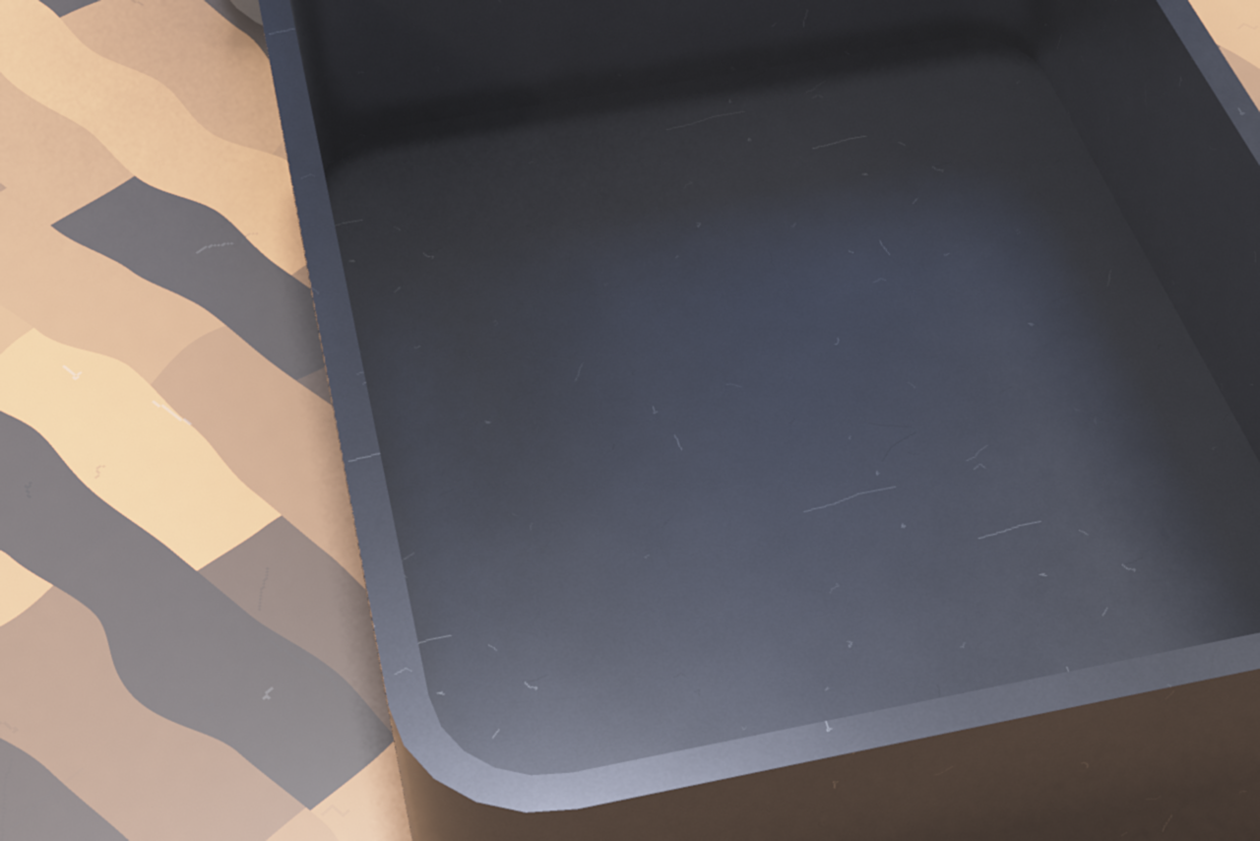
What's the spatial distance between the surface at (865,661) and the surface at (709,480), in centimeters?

6.5 centimeters

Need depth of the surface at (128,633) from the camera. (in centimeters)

51.6 centimeters

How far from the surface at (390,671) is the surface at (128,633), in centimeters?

12.0 centimeters

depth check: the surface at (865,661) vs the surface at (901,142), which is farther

the surface at (901,142)

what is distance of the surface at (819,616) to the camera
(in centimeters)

51.2 centimeters

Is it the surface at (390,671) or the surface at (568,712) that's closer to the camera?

the surface at (390,671)

